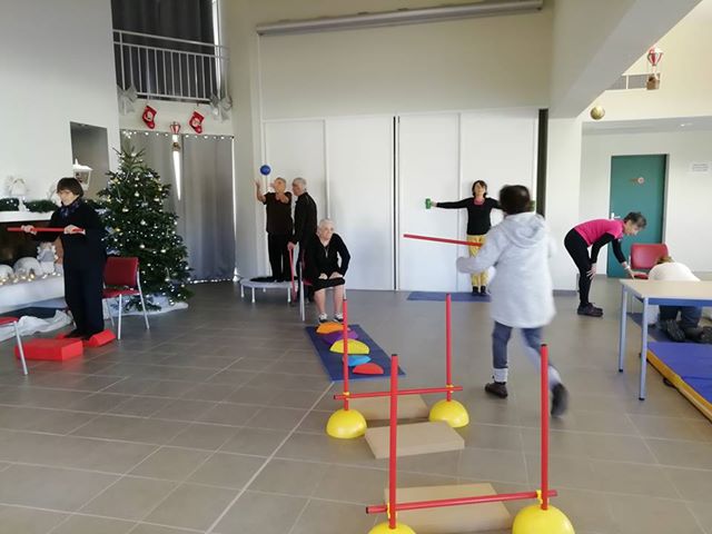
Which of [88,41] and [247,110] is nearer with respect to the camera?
[88,41]

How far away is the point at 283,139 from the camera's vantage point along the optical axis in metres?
8.49

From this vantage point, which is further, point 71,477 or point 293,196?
point 293,196

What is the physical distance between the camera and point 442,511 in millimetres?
2416

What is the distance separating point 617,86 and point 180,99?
20.3 feet

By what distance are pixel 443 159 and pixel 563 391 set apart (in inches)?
199

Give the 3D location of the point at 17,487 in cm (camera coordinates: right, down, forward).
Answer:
(-163, 106, 274)

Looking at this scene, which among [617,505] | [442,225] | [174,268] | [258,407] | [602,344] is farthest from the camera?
[442,225]

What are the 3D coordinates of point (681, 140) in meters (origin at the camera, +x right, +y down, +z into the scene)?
(5.35, -2.08, 9.34)

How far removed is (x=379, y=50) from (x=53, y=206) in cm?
468

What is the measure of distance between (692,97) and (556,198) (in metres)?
2.00

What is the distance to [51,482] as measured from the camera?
279 cm

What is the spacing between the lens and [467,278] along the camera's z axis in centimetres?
802

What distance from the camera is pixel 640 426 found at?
333cm

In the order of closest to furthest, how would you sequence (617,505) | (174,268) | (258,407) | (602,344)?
(617,505)
(258,407)
(602,344)
(174,268)

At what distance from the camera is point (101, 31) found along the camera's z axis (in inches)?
275

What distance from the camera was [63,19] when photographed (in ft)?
21.0

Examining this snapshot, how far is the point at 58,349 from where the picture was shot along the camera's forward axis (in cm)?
486

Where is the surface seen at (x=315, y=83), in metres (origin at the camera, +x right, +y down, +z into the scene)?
(-0.59, -2.65, 8.23)

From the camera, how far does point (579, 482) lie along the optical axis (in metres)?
2.69

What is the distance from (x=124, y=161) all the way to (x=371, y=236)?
348 cm

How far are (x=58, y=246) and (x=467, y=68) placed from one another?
5606 mm

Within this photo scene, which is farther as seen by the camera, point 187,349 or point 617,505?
point 187,349
